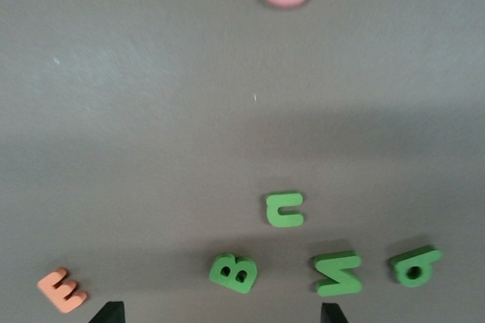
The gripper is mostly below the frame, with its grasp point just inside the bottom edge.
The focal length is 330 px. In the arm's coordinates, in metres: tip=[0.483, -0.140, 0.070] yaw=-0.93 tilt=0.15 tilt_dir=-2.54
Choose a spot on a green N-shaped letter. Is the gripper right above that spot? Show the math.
Green N-shaped letter: pixel (331, 265)
Going straight down, the gripper lands at: (229, 260)
Error right in the picture ≈ 0.072 m
Error up in the picture ≈ -0.005 m
Picture right, in the arm's axes = (cos(yaw), sin(yaw)) = (cos(-0.93), sin(-0.93)) = (0.598, -0.802)
Picture up, in the arm's axes = (-sin(yaw), cos(yaw)) = (0.802, 0.598)
Move = error right × picture right + error up × picture up = 0.072 × (0.598, -0.802) + (-0.005) × (0.802, 0.598) = (0.039, -0.061) m
Goal = tip + move = (0.483, -0.140) + (0.039, -0.061) = (0.522, -0.201) m
Length of the move = √(0.039² + (-0.061)²) = 0.072 m
Lined up (within 0.02 m)? 0.072 ≥ 0.02, so no
